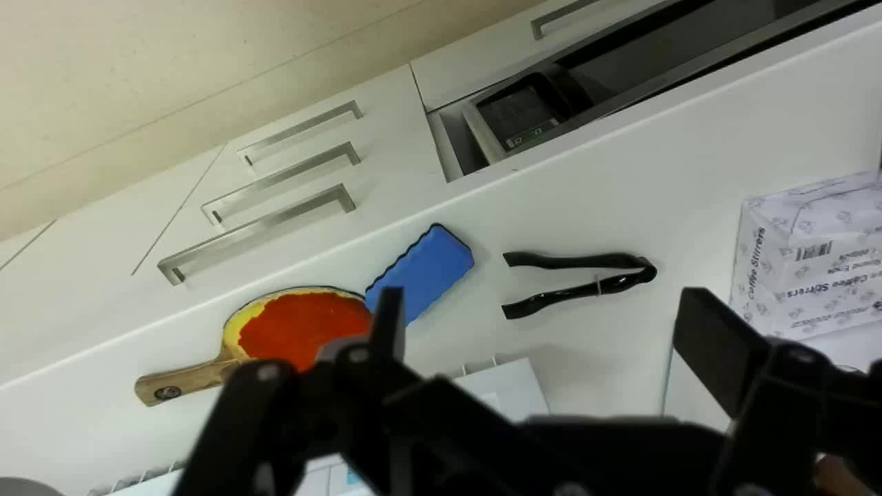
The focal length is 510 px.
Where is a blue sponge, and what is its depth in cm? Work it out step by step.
Position in the image: (436, 260)
Endpoints: (399, 257), (438, 298)
Span in the image = √((438 - 399)² + (298 - 257)²) = 57 px
Physical span ≈ 5.7 cm
Distance = focal length · physical span / span in the image = 510 · 5.7 / 57 = 51.0 cm
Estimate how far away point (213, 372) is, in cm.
51.5
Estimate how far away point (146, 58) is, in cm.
118.0
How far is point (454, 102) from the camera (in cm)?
83.0
